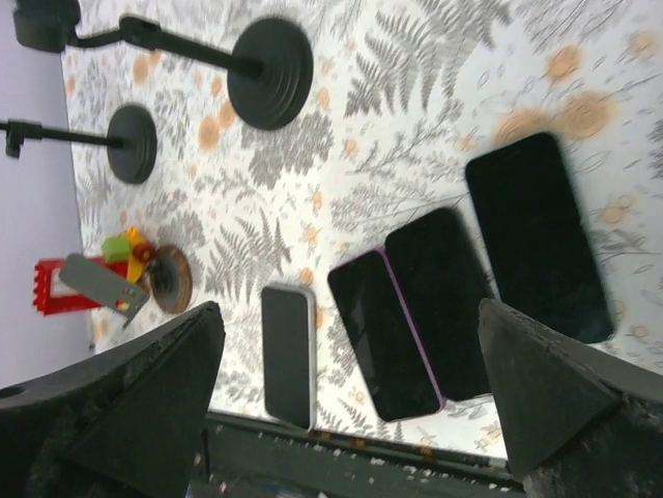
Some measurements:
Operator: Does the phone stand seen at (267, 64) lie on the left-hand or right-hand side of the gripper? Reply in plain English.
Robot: With the gripper as reference, the phone stand seen at (267, 64) sits to the left.
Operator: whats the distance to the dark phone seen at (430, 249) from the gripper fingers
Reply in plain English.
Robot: The distance from the fingertips to the dark phone seen at (430, 249) is 21.8 cm.
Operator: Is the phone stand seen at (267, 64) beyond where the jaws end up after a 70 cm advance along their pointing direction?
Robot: no
